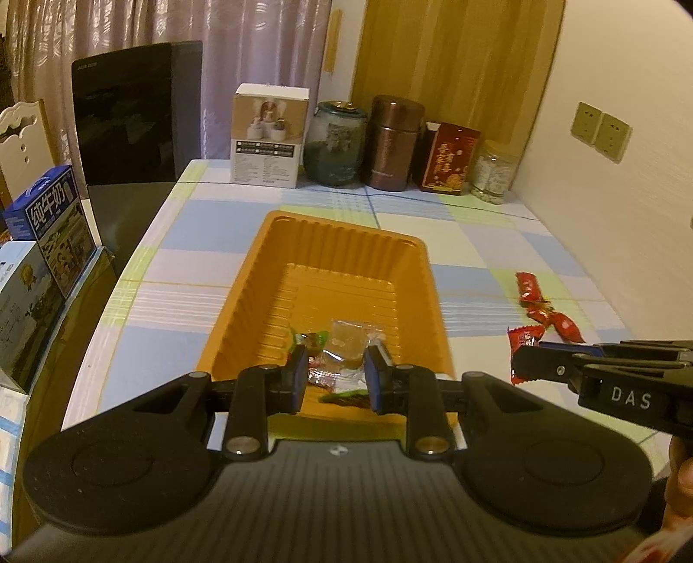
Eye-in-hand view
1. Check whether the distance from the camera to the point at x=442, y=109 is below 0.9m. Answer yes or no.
yes
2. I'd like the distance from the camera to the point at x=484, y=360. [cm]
35.6cm
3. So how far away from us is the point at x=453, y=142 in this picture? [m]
0.619m
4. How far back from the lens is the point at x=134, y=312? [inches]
12.9in
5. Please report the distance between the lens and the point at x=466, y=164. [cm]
66.1cm
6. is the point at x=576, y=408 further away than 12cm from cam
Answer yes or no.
yes
